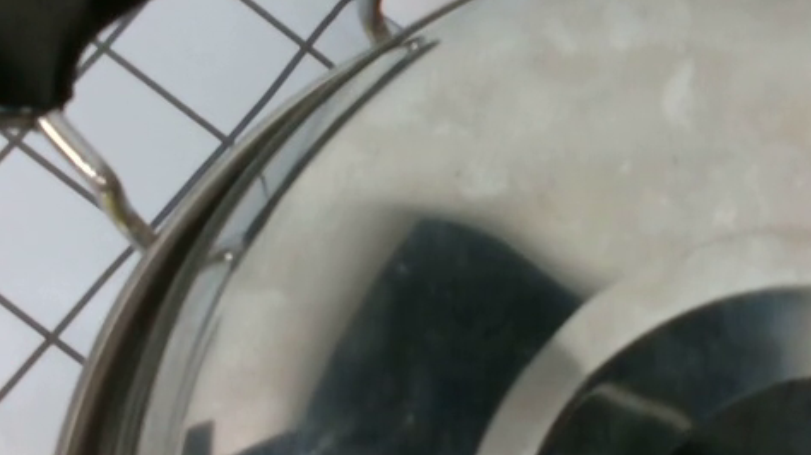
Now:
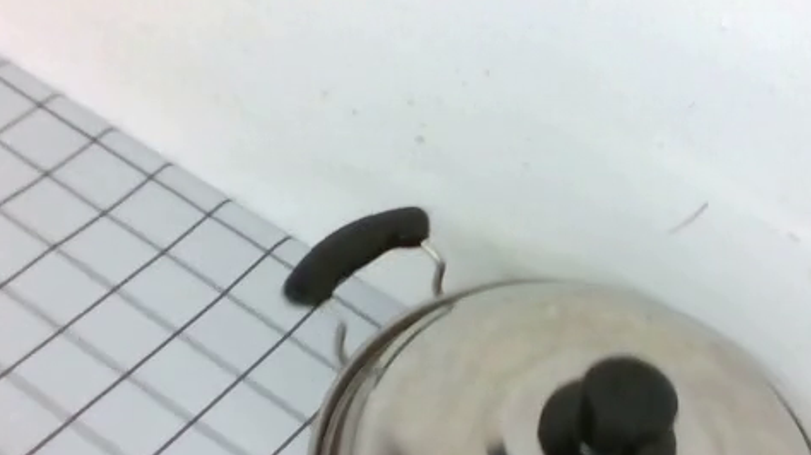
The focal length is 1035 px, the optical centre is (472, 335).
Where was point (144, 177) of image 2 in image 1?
out of view
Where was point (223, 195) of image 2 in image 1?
out of view
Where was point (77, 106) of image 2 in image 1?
out of view
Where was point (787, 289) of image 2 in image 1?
out of view
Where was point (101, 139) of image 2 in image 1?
out of view
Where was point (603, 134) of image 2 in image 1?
out of view
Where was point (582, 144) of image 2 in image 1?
out of view
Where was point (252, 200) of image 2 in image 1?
out of view
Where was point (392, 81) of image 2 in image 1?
out of view
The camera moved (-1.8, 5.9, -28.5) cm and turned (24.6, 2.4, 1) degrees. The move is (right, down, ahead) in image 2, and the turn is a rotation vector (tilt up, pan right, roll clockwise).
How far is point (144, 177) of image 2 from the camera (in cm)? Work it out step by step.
Match in image 1: out of view, so can't triangulate
Estimated depth: about 65.6 cm
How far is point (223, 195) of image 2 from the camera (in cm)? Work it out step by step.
Match in image 1: out of view, so can't triangulate
Estimated depth: about 65.8 cm
